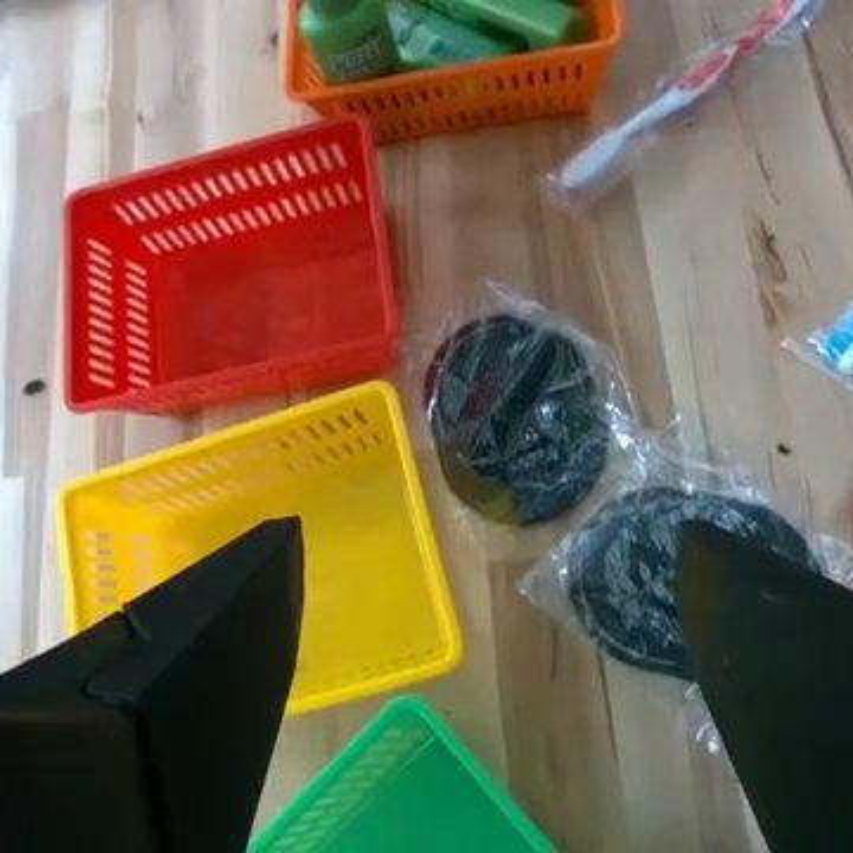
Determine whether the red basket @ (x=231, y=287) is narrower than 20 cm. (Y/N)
Y
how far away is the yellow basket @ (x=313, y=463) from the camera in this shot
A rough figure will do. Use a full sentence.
From where the picture was taken, the yellow basket @ (x=313, y=463) is about 35 cm away.
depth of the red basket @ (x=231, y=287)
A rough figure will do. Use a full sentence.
In this image, the depth of the red basket @ (x=231, y=287) is roughly 40 cm.
